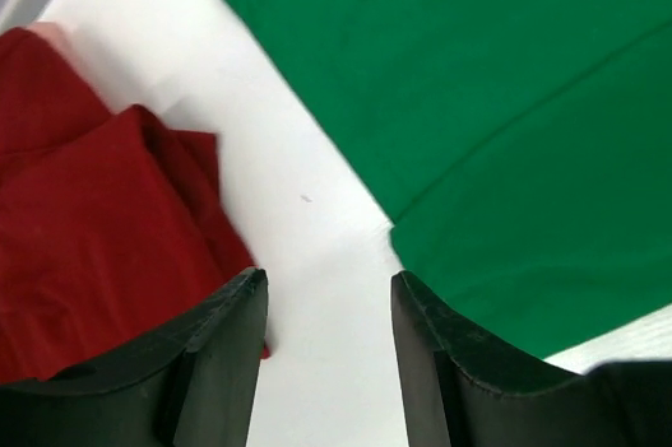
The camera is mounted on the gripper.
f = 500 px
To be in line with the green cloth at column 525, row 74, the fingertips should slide 10 centimetres right.
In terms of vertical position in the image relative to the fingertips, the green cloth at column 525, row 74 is further up.
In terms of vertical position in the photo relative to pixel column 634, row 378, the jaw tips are further up.
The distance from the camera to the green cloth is 25 centimetres.
